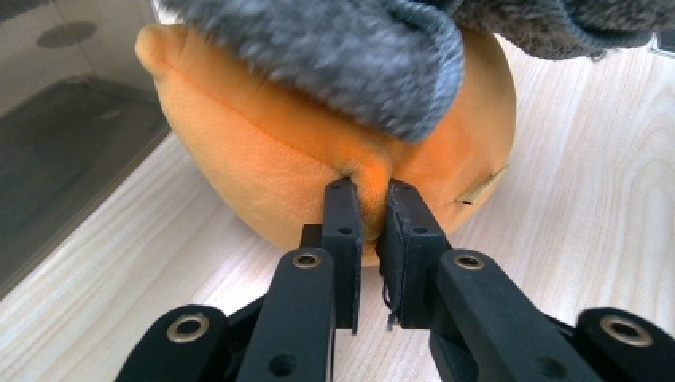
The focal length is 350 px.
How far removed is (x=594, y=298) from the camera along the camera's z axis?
14.9 centimetres

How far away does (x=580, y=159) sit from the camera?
19.9 centimetres

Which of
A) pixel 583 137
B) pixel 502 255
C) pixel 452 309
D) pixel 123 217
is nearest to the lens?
pixel 452 309

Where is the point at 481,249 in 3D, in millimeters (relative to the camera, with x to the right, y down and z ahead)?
(70, 29, 166)

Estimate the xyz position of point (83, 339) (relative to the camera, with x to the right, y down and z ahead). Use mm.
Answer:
(-107, 64, 145)

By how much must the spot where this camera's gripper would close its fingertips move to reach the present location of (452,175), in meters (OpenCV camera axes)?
(0.033, -0.012, 0.017)

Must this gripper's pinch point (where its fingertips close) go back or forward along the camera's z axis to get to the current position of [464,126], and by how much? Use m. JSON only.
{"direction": "forward", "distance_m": 0.020}

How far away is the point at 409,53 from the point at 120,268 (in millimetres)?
162

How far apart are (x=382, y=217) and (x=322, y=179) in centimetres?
2.3

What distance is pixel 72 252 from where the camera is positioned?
17.1cm

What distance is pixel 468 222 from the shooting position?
17.6cm

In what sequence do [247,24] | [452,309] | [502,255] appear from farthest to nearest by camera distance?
[502,255] → [247,24] → [452,309]

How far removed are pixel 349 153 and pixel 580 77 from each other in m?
0.237

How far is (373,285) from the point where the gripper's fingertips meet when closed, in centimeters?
5.6

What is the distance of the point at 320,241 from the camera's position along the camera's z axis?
0.087 m

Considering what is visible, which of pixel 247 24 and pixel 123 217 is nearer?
pixel 247 24

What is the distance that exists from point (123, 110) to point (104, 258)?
0.373 ft

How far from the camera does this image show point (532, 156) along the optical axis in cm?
20.2

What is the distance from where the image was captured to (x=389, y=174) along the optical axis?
107 mm

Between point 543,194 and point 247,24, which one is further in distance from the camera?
point 543,194

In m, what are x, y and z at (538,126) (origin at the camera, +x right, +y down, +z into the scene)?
(0.129, -0.040, 0.218)

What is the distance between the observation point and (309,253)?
0.074m

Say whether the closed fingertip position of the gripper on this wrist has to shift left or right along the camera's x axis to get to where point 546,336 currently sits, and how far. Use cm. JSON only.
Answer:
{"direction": "right", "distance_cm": 2.1}

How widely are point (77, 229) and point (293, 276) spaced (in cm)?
17.0

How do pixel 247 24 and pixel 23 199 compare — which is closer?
pixel 247 24

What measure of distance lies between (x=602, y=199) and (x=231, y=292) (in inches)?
7.67

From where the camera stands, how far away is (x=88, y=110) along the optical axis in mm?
236
